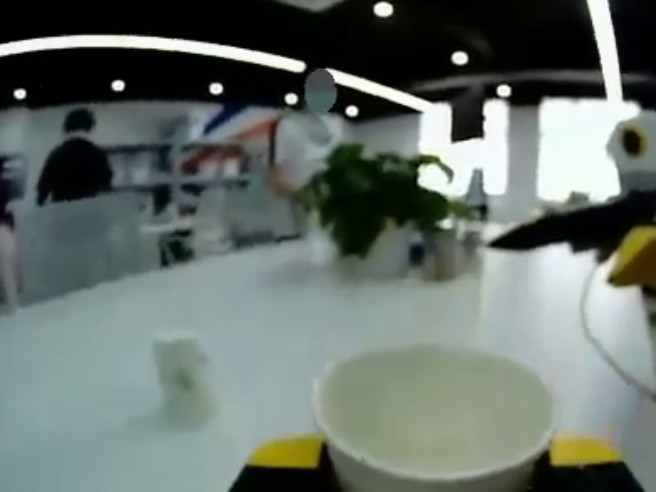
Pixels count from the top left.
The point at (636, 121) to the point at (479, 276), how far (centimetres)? roughly 61.1 cm
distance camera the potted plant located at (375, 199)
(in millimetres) Somewhere near 724 mm.
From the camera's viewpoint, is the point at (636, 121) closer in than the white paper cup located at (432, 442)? no
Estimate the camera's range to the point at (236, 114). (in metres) 5.542 m, roughly.
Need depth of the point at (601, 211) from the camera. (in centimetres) Its depth is about 22.7 cm.
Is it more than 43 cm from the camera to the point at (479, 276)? yes
